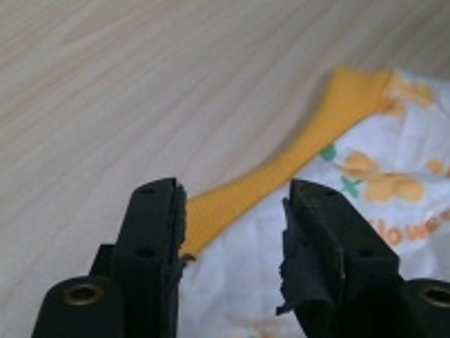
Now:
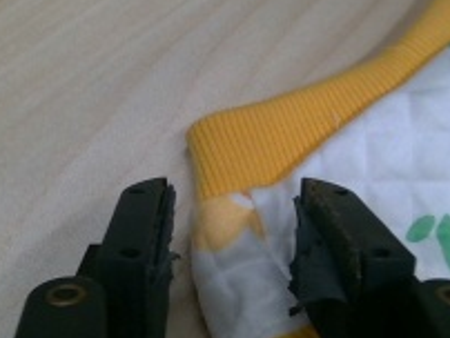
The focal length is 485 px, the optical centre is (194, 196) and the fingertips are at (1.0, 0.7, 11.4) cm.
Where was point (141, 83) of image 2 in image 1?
[95, 190]
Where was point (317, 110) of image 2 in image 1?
[224, 203]
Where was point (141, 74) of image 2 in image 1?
[95, 183]
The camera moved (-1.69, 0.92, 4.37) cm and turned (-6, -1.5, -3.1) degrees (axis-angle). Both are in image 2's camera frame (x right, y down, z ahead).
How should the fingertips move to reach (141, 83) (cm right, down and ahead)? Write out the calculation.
Same point in image 1: (95, 190)
Lens distortion: small
With the camera's turn undone = (95, 190) rotated by (6, 1.5, 3.1) degrees = (109, 134)
Disparity in y = 134 − 83 = 51 px
Pixels from centre = 134 − 196 = -62 px
Depth = (focal length × move down − pixels from centre × move ahead) / disparity = (485 × 0.92 − (-62) × 4.37) / 51 = (446.2 − (-270.94)) / 51 = 717.14 / 51 = 14.1 cm
Right of the camera = (x − centre x) × depth / focal length = (141 − 194) × 14.1 / 485 = -1.5 cm
Down from the camera = (y − centre y) × depth / focal length = (83 − 196) × 14.1 / 485 = -3.3 cm
From the fingertips = (right, down, depth) − fingertips = (-1.5, -3.3, 14.1) − (1.0, 0.7, 11.4) = (-2.5, -4.0, 2.7) cm
If I closed now, would that point be between the fingertips? no
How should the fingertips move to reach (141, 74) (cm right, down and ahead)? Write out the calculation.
Same point in image 1: (95, 183)
Lens distortion: small
With the camera's turn undone = (95, 183) rotated by (6, 1.5, 3.1) degrees = (110, 127)
Disparity in y = 127 − 74 = 53 px
Pixels from centre = 127 − 196 = -69 px
Depth = (focal length × move down − pixels from centre × move ahead) / disparity = (485 × 0.92 − (-69) × 4.37) / 53 = (446.2 − (-301.53)) / 53 = 747.73 / 53 = 14.1 cm
Right of the camera = (x − centre x) × depth / focal length = (141 − 194) × 14.1 / 485 = -1.5 cm
Down from the camera = (y − centre y) × depth / focal length = (74 − 196) × 14.1 / 485 = -3.5 cm
From the fingertips = (right, down, depth) − fingertips = (-1.5, -3.5, 14.1) − (1.0, 0.7, 11.4) = (-2.5, -4.2, 2.7) cm
If I closed now, would that point be between the fingertips? no
